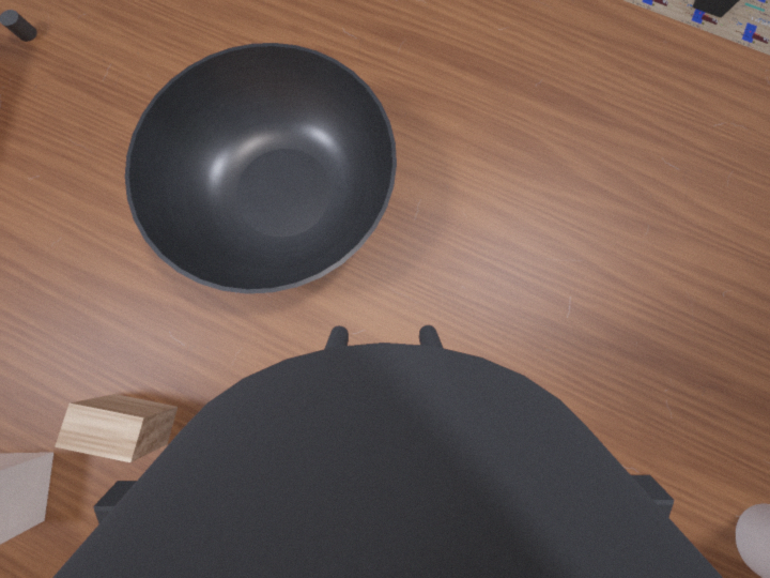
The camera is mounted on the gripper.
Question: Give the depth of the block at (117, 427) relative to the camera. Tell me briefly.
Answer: About 20.7 cm.

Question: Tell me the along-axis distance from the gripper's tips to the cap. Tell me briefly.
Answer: Close to 21.0 cm.

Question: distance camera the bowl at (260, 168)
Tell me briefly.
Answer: Close to 26.9 cm.

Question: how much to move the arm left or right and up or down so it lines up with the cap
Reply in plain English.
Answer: 33.1 cm to the left and 21.0 cm up to line up with the cap.

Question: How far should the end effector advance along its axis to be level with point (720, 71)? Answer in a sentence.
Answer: It's 20.3 cm.

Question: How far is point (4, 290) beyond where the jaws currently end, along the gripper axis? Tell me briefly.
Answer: About 11.9 cm along the axis.

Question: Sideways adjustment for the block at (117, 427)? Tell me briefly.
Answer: Best guess: 17.8 cm to the left.

